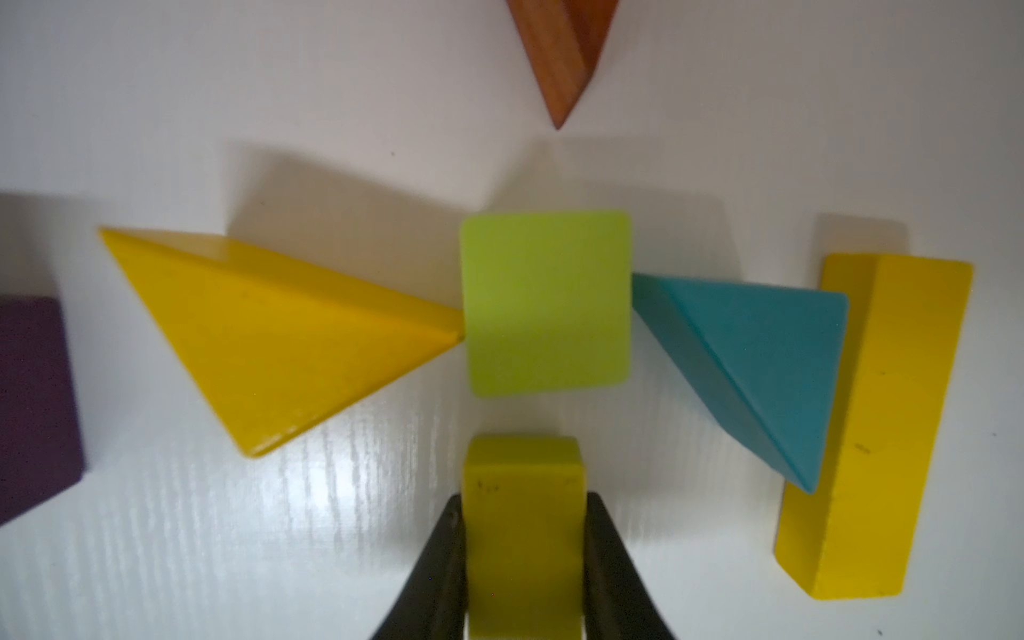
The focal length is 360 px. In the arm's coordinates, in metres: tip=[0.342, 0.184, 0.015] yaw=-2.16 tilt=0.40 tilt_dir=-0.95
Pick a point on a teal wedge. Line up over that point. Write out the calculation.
Teal wedge: pixel (759, 356)
Spot straight below the gripper: (522, 518)
Gap right in the picture ≈ 0.048 m
Gap up in the picture ≈ 0.044 m
Picture right, in the arm's axes = (cos(yaw), sin(yaw)) = (cos(-2.16), sin(-2.16)) = (-0.556, -0.831)
Picture up, in the arm's axes = (-sin(yaw), cos(yaw)) = (0.831, -0.556)
Move = gap right × picture right + gap up × picture up = 0.048 × (-0.556, -0.831) + 0.044 × (0.831, -0.556) = (0.010, -0.064) m
New position = tip + move = (0.342, 0.184) + (0.010, -0.064) = (0.352, 0.120) m
Distance to move = √(0.010² + (-0.064)²) = 0.065 m
Lined up to begin with (within 0.02 m)? 0.065 ≥ 0.02, so no
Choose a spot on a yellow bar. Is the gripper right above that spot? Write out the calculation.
Yellow bar: pixel (523, 526)
Spot straight below the gripper: (522, 518)
Gap right in the picture ≈ -0.002 m
Gap up in the picture ≈ 0.006 m (measured parallel to the ground, though from here the point appears below the landing spot)
Picture right, in the arm's axes = (cos(yaw), sin(yaw)) = (cos(-2.16), sin(-2.16)) = (-0.556, -0.831)
Picture up, in the arm's axes = (-sin(yaw), cos(yaw)) = (0.831, -0.556)
Move = gap right × picture right + gap up × picture up = -0.002 × (-0.556, -0.831) + 0.006 × (0.831, -0.556) = (0.006, -0.002) m
New position = tip + move = (0.342, 0.184) + (0.006, -0.002) = (0.348, 0.182) m
Distance to move = √(0.006² + (-0.002)²) = 0.006 m
Lined up (within 0.02 m)? 0.006 < 0.02, so yes
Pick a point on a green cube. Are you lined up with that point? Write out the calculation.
Green cube: pixel (545, 302)
Spot straight below the gripper: (522, 518)
Gap right in the picture ≈ 0.002 m
Gap up in the picture ≈ 0.055 m
Picture right, in the arm's axes = (cos(yaw), sin(yaw)) = (cos(-2.16), sin(-2.16)) = (-0.556, -0.831)
Picture up, in the arm's axes = (-sin(yaw), cos(yaw)) = (0.831, -0.556)
Move = gap right × picture right + gap up × picture up = 0.002 × (-0.556, -0.831) + 0.055 × (0.831, -0.556) = (0.045, -0.032) m
New position = tip + move = (0.342, 0.184) + (0.045, -0.032) = (0.387, 0.152) m
Distance to move = √(0.045² + (-0.032)²) = 0.055 m
Lined up (within 0.02 m)? 0.055 ≥ 0.02, so no
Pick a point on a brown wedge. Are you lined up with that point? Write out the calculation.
Brown wedge: pixel (560, 50)
Spot straight below the gripper: (522, 518)
Gap right in the picture ≈ 0.005 m
Gap up in the picture ≈ 0.103 m
Picture right, in the arm's axes = (cos(yaw), sin(yaw)) = (cos(-2.16), sin(-2.16)) = (-0.556, -0.831)
Picture up, in the arm's axes = (-sin(yaw), cos(yaw)) = (0.831, -0.556)
Move = gap right × picture right + gap up × picture up = 0.005 × (-0.556, -0.831) + 0.103 × (0.831, -0.556) = (0.083, -0.061) m
New position = tip + move = (0.342, 0.184) + (0.083, -0.061) = (0.425, 0.123) m
Distance to move = √(0.083² + (-0.061)²) = 0.103 m
Lined up (within 0.02 m)? 0.103 ≥ 0.02, so no
